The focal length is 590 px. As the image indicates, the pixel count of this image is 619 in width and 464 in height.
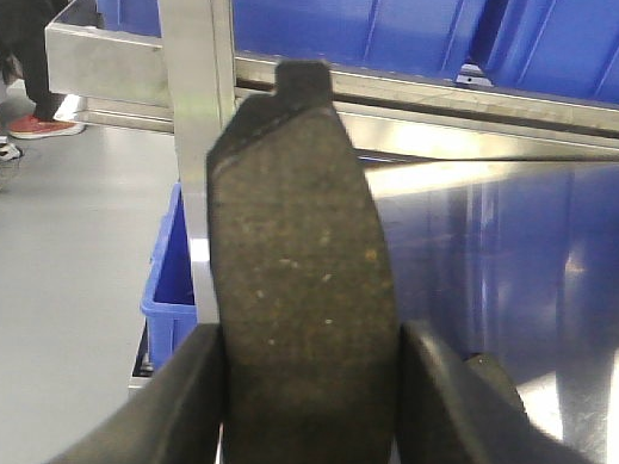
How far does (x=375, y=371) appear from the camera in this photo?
4.26 inches

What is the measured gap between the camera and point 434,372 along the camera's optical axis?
9.5cm

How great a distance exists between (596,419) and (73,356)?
1.329 metres

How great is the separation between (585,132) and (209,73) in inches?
17.54

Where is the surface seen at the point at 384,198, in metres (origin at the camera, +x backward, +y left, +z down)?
(-0.581, -0.075, -0.033)

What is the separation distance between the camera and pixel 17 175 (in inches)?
82.96

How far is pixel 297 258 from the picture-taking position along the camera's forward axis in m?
0.103

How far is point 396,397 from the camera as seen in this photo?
111 millimetres

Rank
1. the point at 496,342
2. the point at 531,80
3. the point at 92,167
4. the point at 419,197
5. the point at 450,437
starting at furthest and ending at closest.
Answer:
the point at 92,167 > the point at 531,80 > the point at 419,197 > the point at 496,342 > the point at 450,437

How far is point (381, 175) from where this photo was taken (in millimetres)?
617

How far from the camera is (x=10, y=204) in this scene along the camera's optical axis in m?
1.971

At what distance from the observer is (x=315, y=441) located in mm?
111

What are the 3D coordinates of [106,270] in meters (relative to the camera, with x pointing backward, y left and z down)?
(-1.717, 0.586, 0.110)

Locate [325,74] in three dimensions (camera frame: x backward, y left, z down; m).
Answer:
(-0.113, -0.003, -0.031)

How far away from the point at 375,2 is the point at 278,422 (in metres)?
0.652

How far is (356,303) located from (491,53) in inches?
26.96

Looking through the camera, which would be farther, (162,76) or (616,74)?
(616,74)

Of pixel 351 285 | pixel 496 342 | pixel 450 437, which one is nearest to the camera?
pixel 450 437

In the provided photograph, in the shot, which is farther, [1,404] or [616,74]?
[1,404]

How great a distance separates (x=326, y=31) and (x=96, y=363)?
1.062 meters

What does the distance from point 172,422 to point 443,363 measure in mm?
44

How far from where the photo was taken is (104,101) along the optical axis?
25.38 inches

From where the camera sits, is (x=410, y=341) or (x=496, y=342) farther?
(x=496, y=342)
